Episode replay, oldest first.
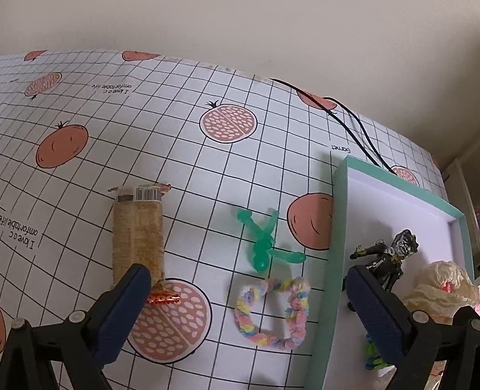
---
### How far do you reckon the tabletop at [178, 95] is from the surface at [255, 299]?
Looks like 9.9 in.

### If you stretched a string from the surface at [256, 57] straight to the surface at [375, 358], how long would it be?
Roughly 16.8 in in a straight line.

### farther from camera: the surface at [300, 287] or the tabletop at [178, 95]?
The tabletop at [178, 95] is deeper.

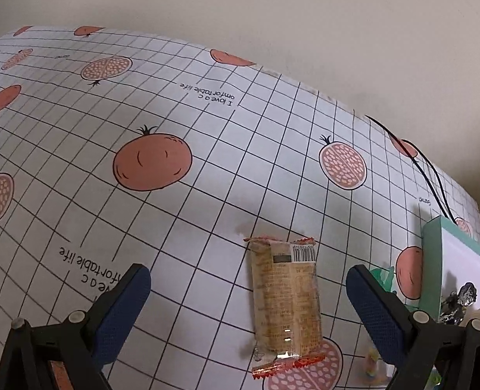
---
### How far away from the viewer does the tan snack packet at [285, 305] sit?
Approximately 5.5 in.

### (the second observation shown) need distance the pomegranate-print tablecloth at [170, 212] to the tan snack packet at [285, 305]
Approximately 4.3 in.

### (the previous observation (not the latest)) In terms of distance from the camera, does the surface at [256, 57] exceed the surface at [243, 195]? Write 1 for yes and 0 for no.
1

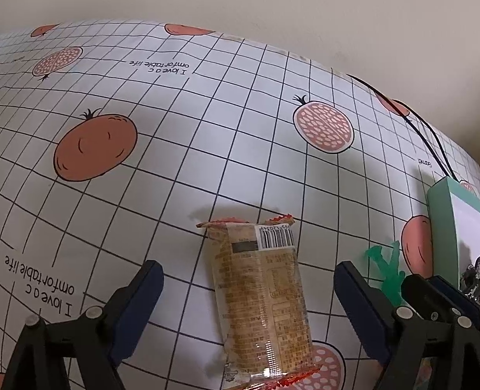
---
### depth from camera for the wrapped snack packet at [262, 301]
Maybe 4.1 in.

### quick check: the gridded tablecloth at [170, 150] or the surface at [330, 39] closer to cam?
It's the gridded tablecloth at [170, 150].

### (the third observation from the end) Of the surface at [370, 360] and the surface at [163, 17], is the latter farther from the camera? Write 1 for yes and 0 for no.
1

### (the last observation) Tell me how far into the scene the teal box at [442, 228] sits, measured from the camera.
Its depth is about 6.4 in.

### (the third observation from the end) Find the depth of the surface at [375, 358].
5.7 in from the camera.

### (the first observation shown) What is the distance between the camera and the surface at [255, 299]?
The surface at [255, 299] sits about 6.9 in away.

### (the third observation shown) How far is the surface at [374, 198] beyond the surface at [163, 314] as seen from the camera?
It's 2.6 in deeper.

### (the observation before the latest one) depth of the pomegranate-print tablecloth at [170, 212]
Approximately 7.1 in.

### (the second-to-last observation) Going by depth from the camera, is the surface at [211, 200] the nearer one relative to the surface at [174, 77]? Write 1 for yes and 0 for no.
1

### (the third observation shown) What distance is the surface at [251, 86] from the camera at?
Maybe 8.4 in.

